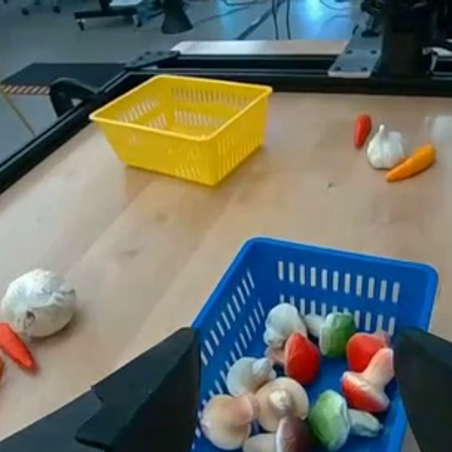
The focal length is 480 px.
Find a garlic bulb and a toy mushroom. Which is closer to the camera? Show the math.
Garlic bulb: pixel (37, 304), depth ≈ 31.8 cm
Toy mushroom: pixel (229, 411), depth ≈ 25.0 cm
Compare the depths: 25.0 < 31.8
Closer: toy mushroom
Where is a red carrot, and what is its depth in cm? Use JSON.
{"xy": [5, 339], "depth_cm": 32.6}
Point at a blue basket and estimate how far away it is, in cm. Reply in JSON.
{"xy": [315, 277], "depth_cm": 29.1}
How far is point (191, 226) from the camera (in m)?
0.416
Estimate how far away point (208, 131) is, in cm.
53.7
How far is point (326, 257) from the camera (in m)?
0.281
